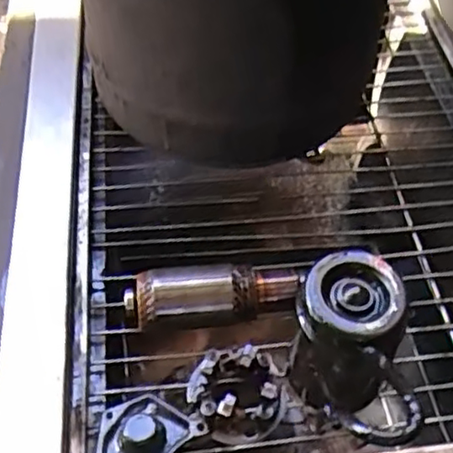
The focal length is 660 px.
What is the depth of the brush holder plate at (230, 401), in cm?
48.8
